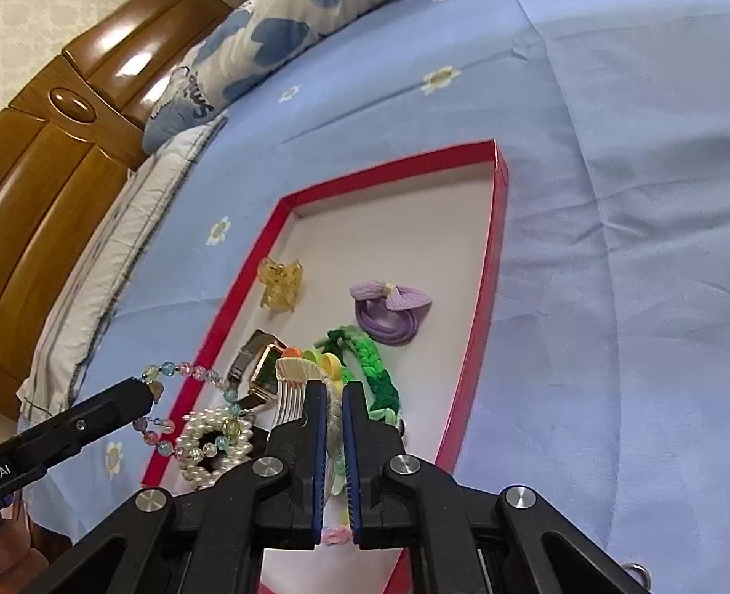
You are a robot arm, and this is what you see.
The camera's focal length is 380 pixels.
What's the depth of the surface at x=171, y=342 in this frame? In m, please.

0.373 m

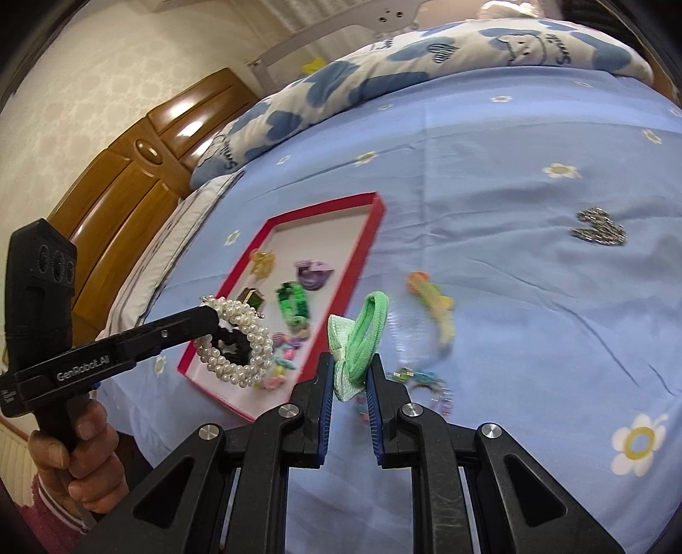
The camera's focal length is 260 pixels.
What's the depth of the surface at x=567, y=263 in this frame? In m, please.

0.165 m

